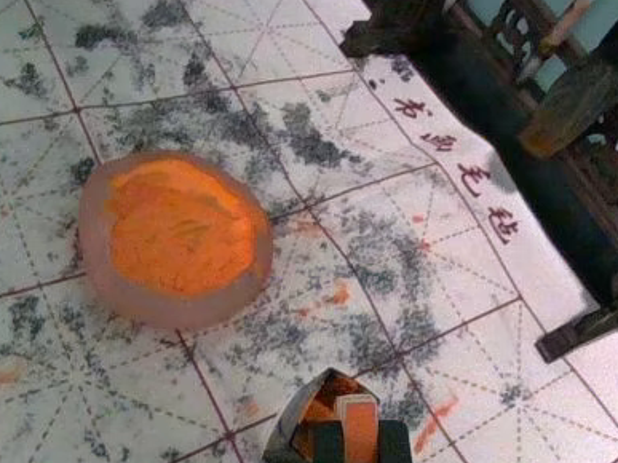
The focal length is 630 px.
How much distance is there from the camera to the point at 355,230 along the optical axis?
1.171ft

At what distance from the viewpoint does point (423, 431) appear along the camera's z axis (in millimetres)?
304

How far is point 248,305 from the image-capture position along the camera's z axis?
31.6 cm

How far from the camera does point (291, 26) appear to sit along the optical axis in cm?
45.6

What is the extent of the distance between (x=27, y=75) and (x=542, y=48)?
29.2 cm

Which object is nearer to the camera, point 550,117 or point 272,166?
point 550,117

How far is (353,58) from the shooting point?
0.457 meters

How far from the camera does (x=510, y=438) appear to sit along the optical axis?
1.031 feet

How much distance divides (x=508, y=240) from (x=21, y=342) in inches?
10.96

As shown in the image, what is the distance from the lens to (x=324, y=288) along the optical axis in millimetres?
331

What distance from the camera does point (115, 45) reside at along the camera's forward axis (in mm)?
393

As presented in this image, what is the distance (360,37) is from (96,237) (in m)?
0.244

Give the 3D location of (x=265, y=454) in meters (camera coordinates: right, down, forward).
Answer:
(-0.018, 0.096, 0.269)

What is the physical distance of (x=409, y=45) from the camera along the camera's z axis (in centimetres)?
46.9

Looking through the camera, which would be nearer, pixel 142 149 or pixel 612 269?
pixel 142 149

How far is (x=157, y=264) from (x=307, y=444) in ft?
0.371

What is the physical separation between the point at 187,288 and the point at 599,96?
0.747 feet

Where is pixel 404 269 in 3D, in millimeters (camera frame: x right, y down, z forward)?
(54, 21, 353)

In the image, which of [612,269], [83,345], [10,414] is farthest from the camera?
[612,269]

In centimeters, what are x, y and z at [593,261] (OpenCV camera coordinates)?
(18.6, 1.9, 40.5)

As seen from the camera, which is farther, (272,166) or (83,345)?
(272,166)

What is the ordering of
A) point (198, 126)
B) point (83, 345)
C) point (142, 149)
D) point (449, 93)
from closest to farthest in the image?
point (83, 345) < point (142, 149) < point (198, 126) < point (449, 93)

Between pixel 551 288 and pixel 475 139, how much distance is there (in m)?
0.116
